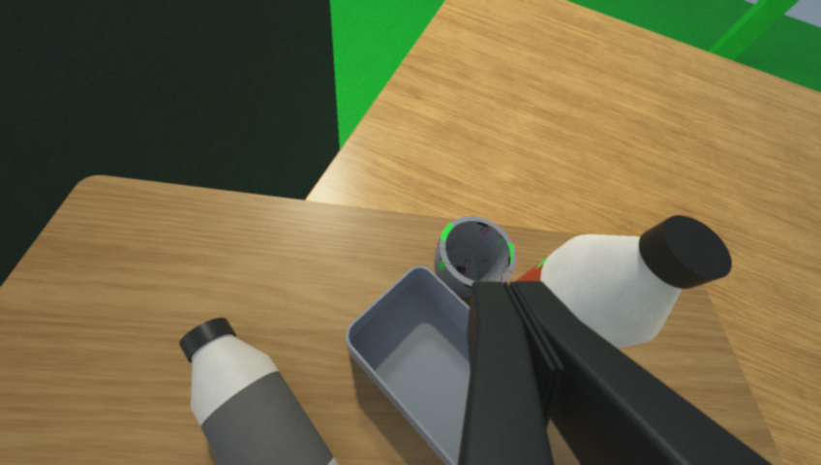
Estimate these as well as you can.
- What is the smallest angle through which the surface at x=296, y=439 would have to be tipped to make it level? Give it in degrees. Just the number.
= 41
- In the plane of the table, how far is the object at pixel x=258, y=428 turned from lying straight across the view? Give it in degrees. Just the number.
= 49
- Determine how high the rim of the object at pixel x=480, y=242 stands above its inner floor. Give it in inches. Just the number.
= 1.9
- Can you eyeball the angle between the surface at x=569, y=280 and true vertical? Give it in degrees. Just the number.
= 31
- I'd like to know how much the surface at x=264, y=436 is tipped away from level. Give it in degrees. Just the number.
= 12
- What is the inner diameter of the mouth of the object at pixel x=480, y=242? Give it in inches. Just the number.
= 2.2
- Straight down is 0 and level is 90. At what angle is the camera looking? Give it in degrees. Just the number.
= 30
